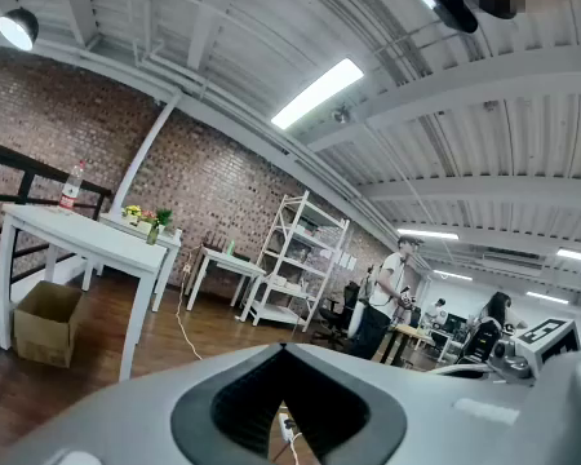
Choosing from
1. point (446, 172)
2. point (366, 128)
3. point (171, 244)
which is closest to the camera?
point (171, 244)

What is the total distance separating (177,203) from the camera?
88.86 inches

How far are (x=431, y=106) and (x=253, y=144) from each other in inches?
87.88

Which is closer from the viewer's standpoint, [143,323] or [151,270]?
[151,270]

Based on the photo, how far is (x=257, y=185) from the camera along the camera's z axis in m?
2.841

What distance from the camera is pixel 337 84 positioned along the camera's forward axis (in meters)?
1.282

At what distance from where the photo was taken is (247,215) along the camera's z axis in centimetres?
278.6

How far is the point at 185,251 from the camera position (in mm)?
2345

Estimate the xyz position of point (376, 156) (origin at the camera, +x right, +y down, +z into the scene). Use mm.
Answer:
(1282, -1146, 2743)

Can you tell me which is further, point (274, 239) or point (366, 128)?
point (274, 239)

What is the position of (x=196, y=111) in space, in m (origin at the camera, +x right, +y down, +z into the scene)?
(-1.218, -1.645, 2.250)

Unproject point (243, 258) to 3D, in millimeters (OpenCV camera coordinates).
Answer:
(-684, 380, 2740)

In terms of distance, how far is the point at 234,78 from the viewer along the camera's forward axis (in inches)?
82.50

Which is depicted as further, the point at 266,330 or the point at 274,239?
the point at 274,239

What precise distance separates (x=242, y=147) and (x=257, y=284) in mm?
1930

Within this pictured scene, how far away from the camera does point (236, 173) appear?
265.6cm

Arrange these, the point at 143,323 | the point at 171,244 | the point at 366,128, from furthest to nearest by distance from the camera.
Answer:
the point at 366,128 → the point at 171,244 → the point at 143,323

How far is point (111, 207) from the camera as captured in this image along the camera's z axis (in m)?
1.715

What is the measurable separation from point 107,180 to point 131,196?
1.186ft

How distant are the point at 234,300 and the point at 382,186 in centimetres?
309.0

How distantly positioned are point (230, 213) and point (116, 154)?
5.460ft

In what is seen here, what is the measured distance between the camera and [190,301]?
192.5 centimetres

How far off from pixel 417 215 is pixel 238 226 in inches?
142.76
